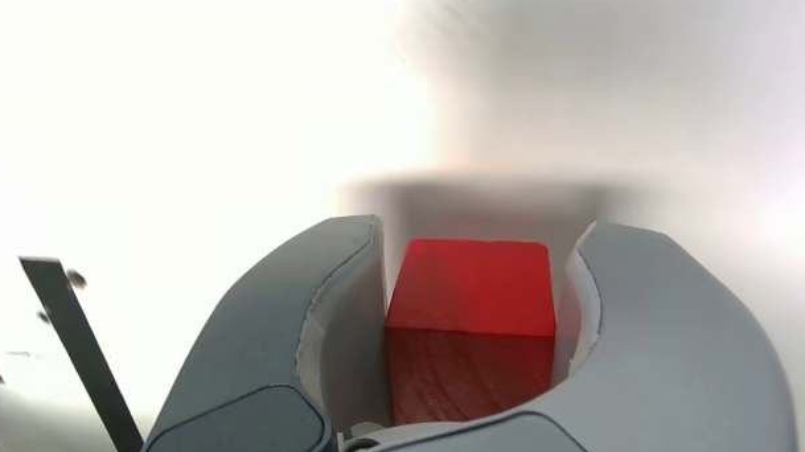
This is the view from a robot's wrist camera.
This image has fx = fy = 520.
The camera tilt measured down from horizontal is 60 degrees.
